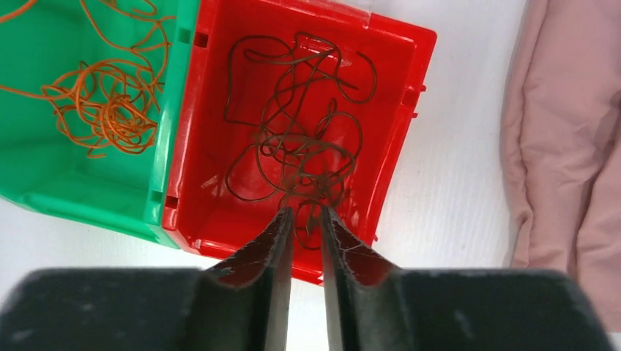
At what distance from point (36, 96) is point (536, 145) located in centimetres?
33.5

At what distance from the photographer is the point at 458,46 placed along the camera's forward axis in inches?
9.04

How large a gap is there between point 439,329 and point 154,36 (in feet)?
0.869

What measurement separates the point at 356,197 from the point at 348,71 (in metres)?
0.093

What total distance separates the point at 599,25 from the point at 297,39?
0.660 feet

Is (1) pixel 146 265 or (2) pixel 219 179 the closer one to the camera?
(2) pixel 219 179

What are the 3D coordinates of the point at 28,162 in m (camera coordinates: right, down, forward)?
(-0.190, -0.009, 0.212)

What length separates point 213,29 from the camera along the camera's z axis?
0.159m

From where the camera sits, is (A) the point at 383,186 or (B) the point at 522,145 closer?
(A) the point at 383,186

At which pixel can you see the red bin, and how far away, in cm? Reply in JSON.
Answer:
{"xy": [400, 136], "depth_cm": 17.0}

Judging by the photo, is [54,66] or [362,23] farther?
[54,66]

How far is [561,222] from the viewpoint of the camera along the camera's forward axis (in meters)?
0.234

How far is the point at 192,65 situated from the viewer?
16.3 centimetres

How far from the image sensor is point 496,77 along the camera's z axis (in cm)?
23.3

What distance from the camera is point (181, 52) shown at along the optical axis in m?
0.163

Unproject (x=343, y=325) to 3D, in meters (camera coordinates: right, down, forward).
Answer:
(0.008, 0.033, 0.070)

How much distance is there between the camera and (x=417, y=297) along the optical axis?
0.110 ft

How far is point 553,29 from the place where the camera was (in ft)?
0.693
